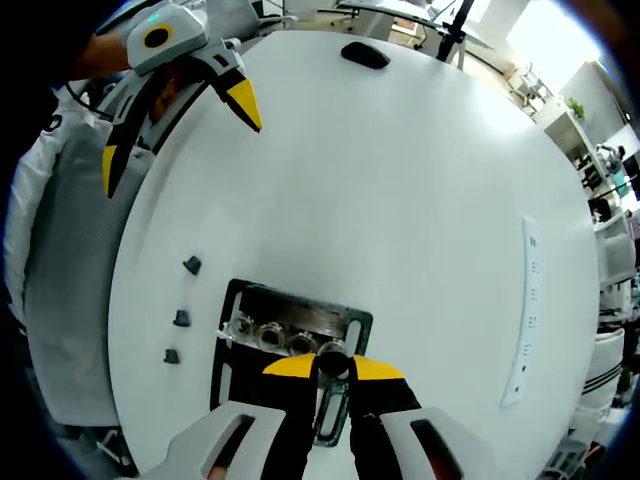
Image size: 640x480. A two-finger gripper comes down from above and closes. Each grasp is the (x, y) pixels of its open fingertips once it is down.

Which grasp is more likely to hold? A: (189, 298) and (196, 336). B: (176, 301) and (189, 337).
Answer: B

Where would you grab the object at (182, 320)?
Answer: [[180, 300], [187, 337]]

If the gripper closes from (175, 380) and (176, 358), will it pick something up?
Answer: No

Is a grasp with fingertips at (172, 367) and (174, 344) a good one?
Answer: Yes

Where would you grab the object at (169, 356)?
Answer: [[166, 338], [181, 373]]

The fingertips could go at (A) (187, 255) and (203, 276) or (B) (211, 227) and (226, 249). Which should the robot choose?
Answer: A

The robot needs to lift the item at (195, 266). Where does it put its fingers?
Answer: [[182, 255], [207, 275]]

